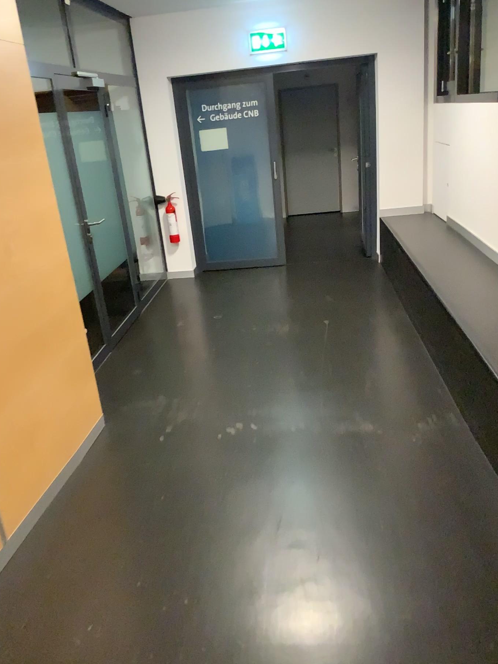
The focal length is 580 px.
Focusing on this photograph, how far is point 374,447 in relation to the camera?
9.60 feet

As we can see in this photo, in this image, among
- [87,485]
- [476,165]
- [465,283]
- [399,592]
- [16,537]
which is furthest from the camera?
[476,165]

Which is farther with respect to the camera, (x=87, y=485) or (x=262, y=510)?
(x=87, y=485)

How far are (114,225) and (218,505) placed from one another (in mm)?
3011

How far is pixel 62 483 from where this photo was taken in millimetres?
2803

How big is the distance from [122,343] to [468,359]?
8.91 ft

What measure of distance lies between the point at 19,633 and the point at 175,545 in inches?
24.5

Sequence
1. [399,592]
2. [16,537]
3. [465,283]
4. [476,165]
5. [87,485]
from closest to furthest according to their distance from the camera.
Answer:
[399,592] → [16,537] → [87,485] → [465,283] → [476,165]

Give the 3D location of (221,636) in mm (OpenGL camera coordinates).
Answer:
(-87, -962, -1839)

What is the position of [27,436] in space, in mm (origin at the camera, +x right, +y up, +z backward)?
(-954, -449, -2493)

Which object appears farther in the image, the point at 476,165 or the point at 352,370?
the point at 476,165

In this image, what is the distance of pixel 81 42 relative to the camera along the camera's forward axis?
431cm

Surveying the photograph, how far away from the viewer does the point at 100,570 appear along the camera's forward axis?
220cm

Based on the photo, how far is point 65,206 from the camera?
3.98 metres

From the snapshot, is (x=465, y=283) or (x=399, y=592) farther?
(x=465, y=283)

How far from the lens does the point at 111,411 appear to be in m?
3.61

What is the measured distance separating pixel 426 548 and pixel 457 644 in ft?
1.45

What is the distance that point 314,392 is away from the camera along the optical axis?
11.7 ft

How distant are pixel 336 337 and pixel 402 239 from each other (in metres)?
1.13

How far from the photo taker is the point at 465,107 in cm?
442

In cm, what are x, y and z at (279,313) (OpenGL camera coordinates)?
(26, 16, -499)

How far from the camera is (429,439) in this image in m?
2.96

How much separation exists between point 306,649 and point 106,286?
3.40m
